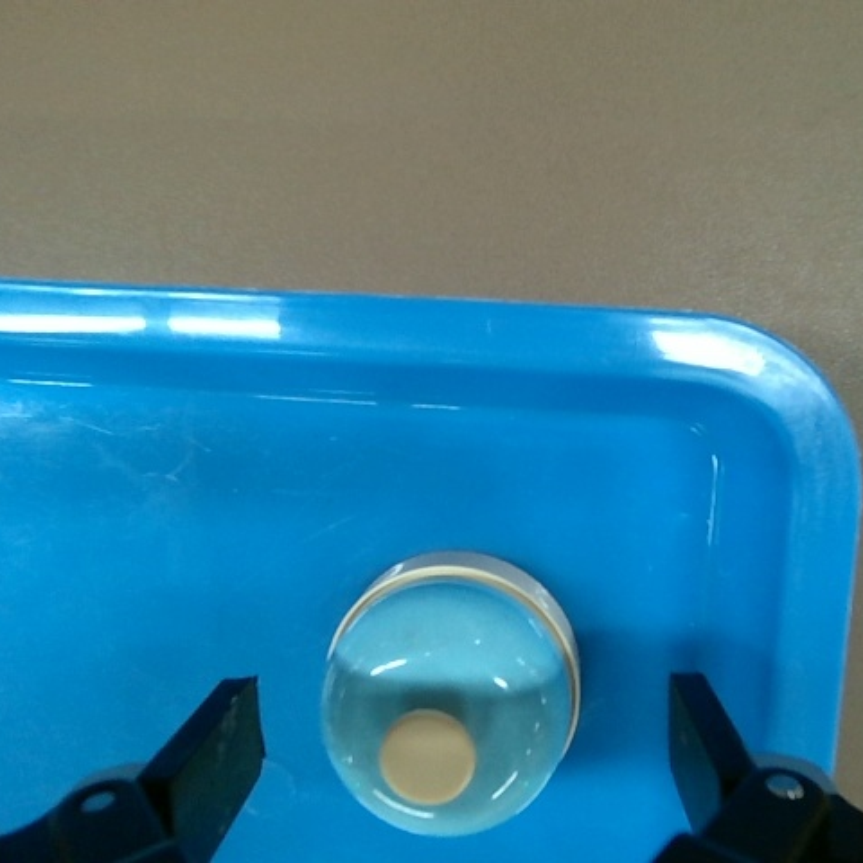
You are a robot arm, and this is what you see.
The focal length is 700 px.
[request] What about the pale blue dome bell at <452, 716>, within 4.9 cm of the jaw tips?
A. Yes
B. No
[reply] A
